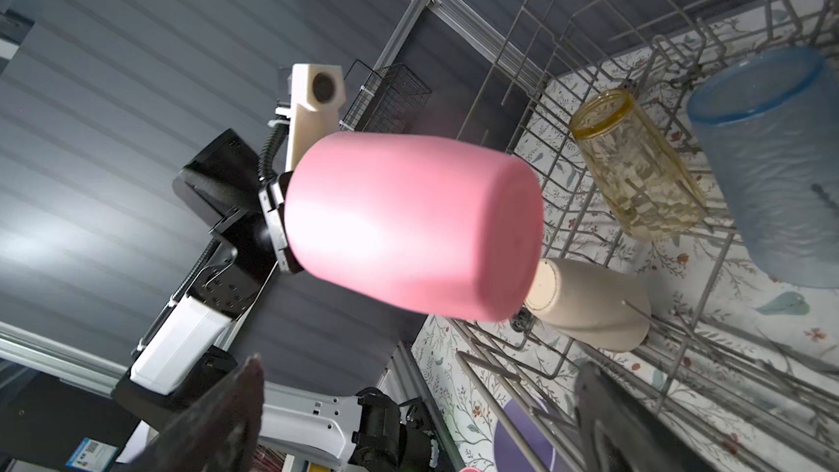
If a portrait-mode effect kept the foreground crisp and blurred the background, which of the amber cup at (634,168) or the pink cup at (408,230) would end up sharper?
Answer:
The pink cup.
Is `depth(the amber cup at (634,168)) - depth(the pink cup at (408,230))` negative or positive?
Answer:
Positive.
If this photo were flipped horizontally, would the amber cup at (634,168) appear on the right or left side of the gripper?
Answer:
Left.
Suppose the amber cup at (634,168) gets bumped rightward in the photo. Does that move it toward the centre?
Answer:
No.
